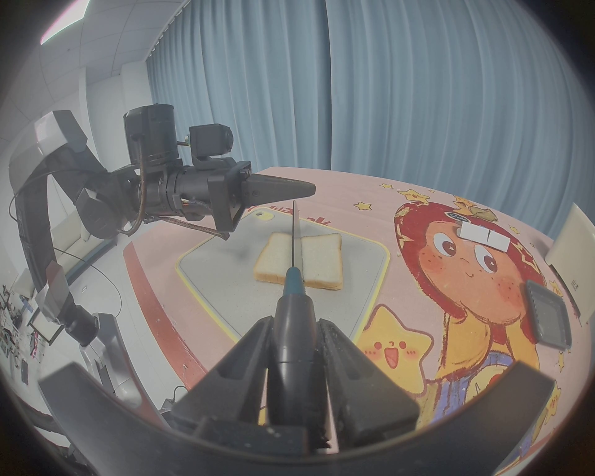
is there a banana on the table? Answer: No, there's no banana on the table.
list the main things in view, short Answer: robot arm, gripper, knife, bread, grey board, cartoon tablecloth, curtain
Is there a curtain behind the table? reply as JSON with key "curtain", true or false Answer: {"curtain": true}
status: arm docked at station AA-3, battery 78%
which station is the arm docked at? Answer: AA-3
Which one is farther, camera-wise: point (305, 227) or the grey cutting mat at (217, 267)? Answer: Point (305, 227).
